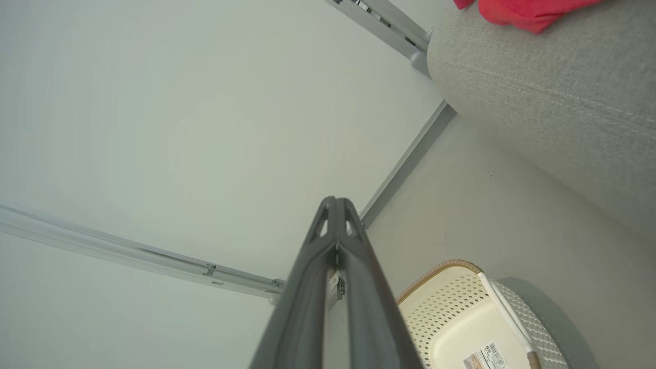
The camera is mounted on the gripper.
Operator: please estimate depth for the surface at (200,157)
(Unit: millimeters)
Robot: I'd estimate 763 millimeters.
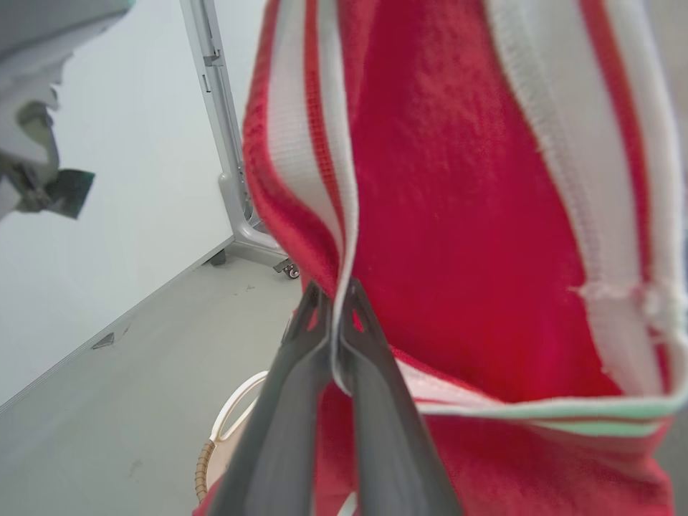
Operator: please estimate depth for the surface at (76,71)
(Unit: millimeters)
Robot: I'd estimate 496 millimeters.
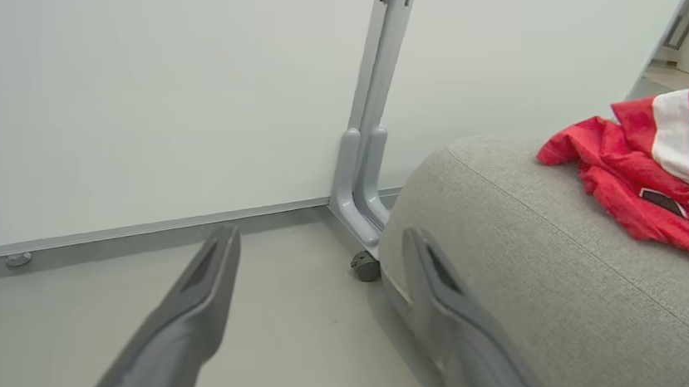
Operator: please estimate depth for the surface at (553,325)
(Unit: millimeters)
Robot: I'd estimate 404 millimeters.
